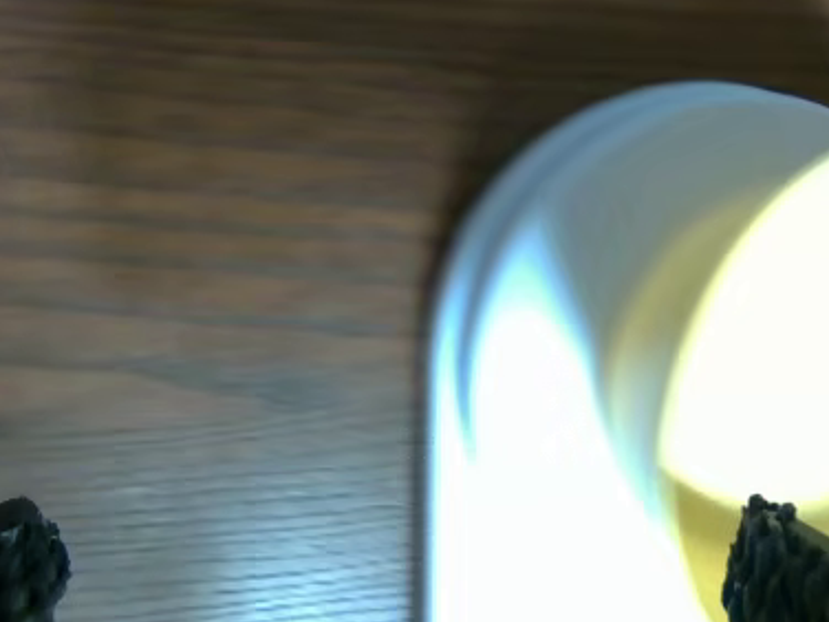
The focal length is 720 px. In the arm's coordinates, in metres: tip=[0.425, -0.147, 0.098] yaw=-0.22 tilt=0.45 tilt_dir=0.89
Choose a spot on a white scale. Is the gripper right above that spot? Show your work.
White scale: at (528, 451)
Spot straight below the gripper: (316, 400)
Offset right in the image ≈ 0.046 m
Offset up in the image ≈ -0.006 m
Image right, in the arm's axes = (cos(yaw), sin(yaw)) = (cos(-0.22), sin(-0.22)) = (0.976, -0.218)
Image up, in the arm's axes = (-sin(yaw), cos(yaw)) = (0.218, 0.976)
Move = offset right × image right + offset up × image up = 0.046 × (0.976, -0.218) + (-0.006) × (0.218, 0.976) = (0.044, -0.016) m
New position = tip + move = (0.425, -0.147) + (0.044, -0.016) = (0.469, -0.163) m
Length of the move = √(0.044² + (-0.016)²) = 0.047 m
Lined up (within 0.02 m)? 0.047 ≥ 0.02, so no
